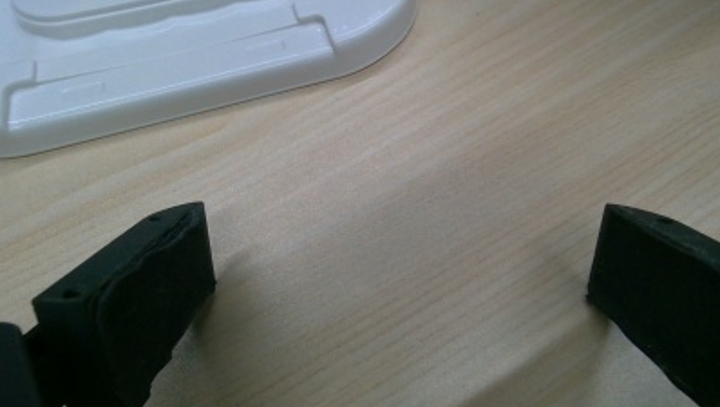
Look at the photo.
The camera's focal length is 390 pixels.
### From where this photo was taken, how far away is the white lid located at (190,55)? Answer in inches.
4.8 in.

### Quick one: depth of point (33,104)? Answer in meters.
0.112 m.

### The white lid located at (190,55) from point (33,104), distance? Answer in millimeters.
45 mm.

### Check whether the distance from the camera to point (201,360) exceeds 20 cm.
No.

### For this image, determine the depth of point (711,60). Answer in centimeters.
13.0 cm.

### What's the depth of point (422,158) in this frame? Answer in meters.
0.116 m.

